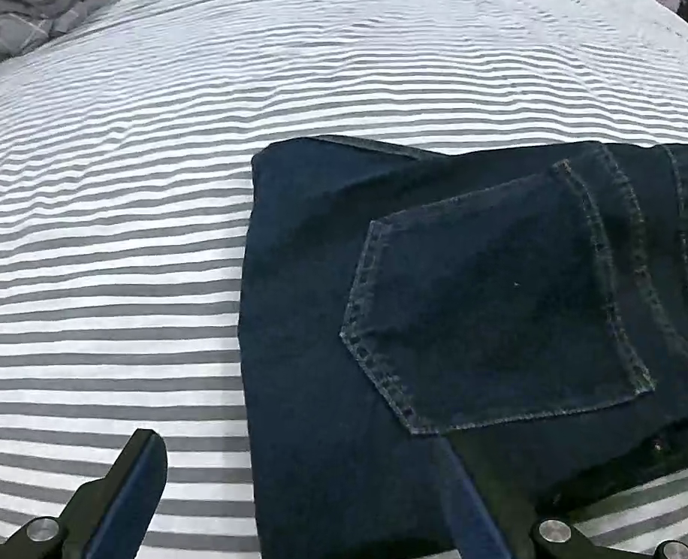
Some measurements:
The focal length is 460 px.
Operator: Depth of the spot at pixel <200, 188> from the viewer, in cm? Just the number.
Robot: 36.4
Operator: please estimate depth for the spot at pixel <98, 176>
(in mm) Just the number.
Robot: 390
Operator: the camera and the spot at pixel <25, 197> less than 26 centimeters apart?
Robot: no
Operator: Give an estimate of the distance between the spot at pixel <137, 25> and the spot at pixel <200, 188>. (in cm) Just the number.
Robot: 54.8
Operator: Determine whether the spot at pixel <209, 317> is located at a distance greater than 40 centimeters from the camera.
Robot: no
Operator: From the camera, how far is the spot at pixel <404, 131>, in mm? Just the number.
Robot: 399
